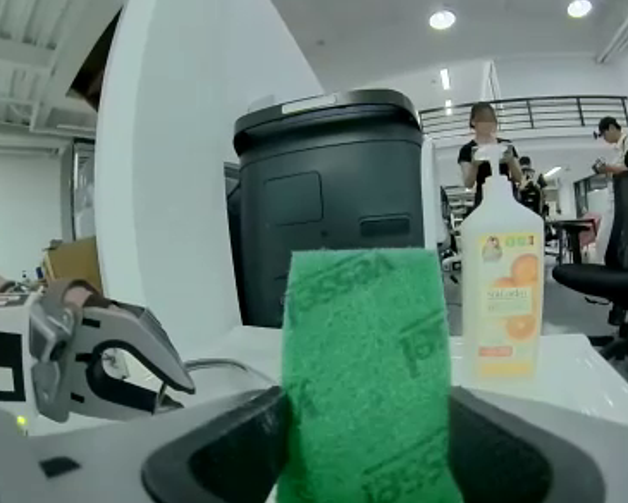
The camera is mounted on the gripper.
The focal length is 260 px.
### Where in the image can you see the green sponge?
(369, 407)

